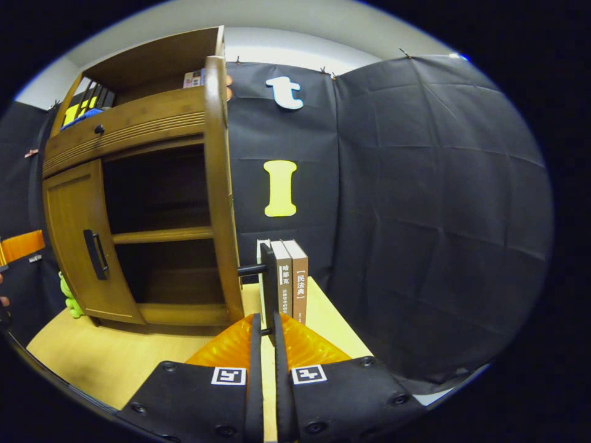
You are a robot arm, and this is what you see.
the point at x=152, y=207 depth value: 653 millimeters
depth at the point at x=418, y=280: 713 millimeters
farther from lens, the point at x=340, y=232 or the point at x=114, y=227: the point at x=340, y=232
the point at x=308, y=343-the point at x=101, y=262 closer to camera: the point at x=308, y=343
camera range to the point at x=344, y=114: 994 millimeters
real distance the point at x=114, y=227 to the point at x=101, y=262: 110 millimeters
